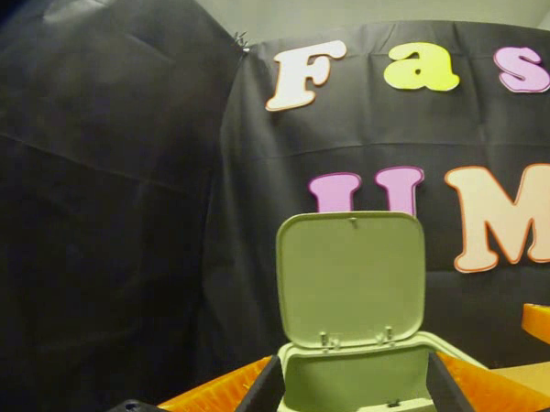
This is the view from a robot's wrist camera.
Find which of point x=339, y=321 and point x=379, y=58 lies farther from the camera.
Point x=379, y=58.

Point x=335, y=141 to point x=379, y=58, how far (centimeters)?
39.2cm.

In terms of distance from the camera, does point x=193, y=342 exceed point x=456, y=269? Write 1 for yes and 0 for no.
1

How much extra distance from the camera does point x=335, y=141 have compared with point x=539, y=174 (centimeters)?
28.9cm.

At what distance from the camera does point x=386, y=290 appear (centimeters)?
34.3cm.

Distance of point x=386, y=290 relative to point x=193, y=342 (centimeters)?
67.5cm.

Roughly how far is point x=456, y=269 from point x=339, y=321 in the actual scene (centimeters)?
43.1cm.

